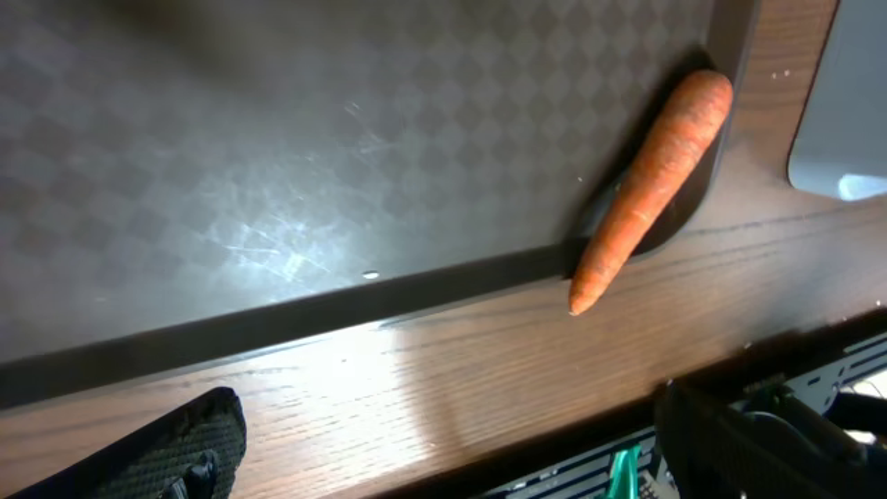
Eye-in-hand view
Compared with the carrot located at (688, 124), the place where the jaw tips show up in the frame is lower.
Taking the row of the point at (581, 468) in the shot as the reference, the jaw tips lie above it.
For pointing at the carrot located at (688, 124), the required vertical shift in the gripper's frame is up.
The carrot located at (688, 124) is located 18.5 cm from the end effector's fingertips.
